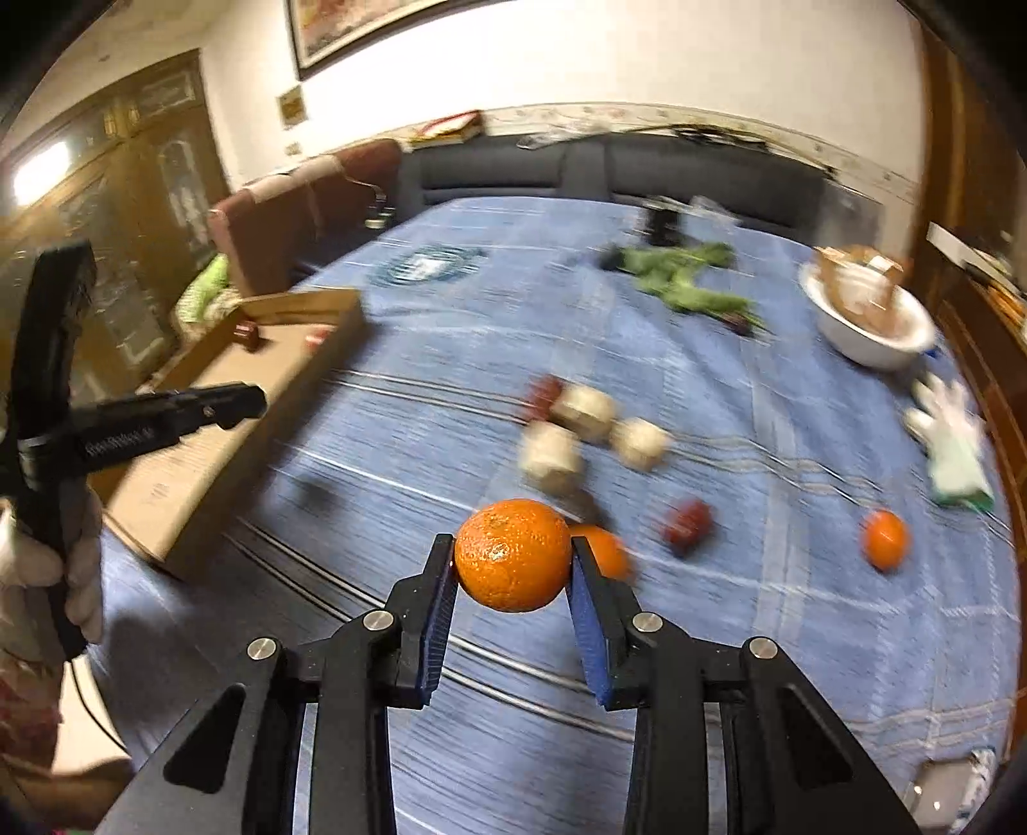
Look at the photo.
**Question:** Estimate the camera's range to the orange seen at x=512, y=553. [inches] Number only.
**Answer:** 4

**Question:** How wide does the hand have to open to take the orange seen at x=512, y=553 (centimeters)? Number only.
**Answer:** 3

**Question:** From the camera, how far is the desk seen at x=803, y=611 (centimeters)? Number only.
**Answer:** 14

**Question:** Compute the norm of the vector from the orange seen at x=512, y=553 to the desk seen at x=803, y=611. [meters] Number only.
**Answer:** 0.16

